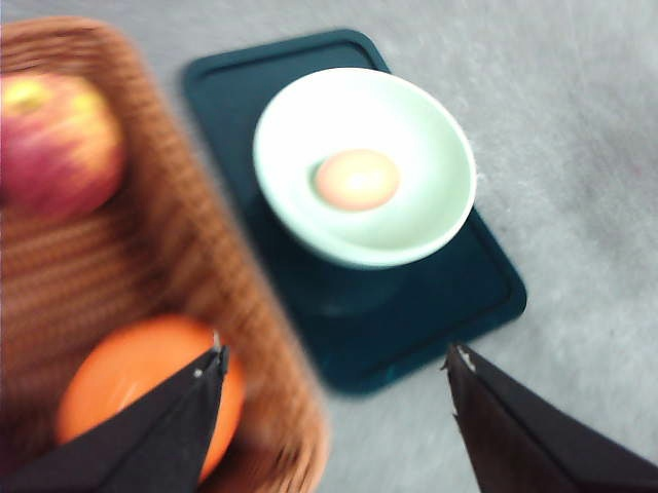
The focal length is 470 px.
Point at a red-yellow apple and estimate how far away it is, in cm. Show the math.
Position in the image: (63, 149)
Edge pixels: (62, 75), (62, 216)
Apparent size = 216 - 75 = 141 px
Actual size ≈ 7.3 cm
Depth = focal length · actual size / apparent size = 470 · 7.3 / 141 = 24.3 cm
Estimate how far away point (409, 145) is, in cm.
33.9
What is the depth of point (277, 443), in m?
0.225
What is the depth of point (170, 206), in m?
0.261
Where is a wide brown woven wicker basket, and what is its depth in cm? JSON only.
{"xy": [160, 251], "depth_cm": 27.7}
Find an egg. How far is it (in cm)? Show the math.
Position in the image: (357, 179)
Edge pixels: (315, 180), (399, 180)
Apparent size = 399 - 315 = 84 px
Actual size ≈ 6.2 cm
Depth = focal length · actual size / apparent size = 470 · 6.2 / 84 = 34.7 cm
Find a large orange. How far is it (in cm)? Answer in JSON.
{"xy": [140, 354], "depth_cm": 20.5}
